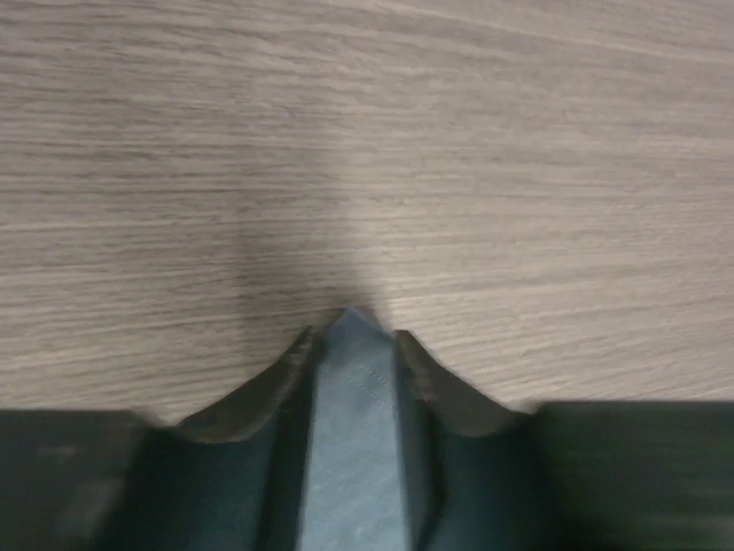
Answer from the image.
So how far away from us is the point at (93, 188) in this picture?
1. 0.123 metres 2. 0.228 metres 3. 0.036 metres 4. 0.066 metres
1
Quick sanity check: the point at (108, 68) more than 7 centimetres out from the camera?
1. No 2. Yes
2
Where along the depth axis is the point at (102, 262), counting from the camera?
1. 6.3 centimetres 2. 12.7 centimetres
2
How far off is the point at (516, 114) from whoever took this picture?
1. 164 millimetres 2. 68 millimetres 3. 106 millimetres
1
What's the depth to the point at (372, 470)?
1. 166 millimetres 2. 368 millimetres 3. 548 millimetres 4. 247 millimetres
1
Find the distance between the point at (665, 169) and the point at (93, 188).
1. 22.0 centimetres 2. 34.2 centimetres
1
